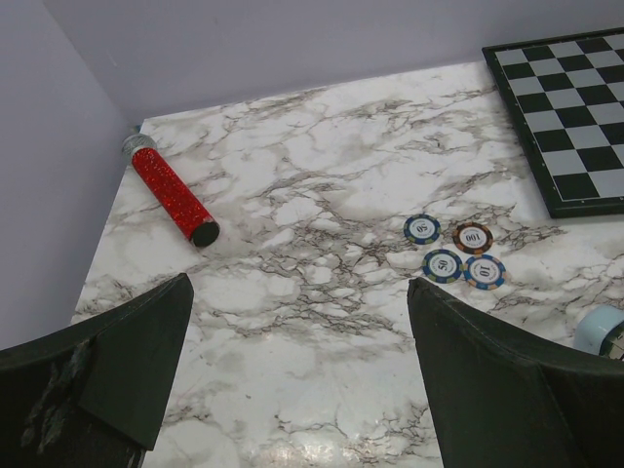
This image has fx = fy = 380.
Comparing how far the spot at pixel [531, 409] and the spot at pixel [124, 146] are from the camera, the farther is the spot at pixel [124, 146].
In this image, the depth of the spot at pixel [313, 420] is roughly 32.8 centimetres.
The image puts the spot at pixel [189, 271] at a depth of 44.5 centimetres.
Checking the spot at pixel [208, 408] against the spot at pixel [21, 120], the farther from the camera turns out to be the spot at pixel [21, 120].
The camera is separated from the spot at pixel [233, 169] by 53.5 centimetres.
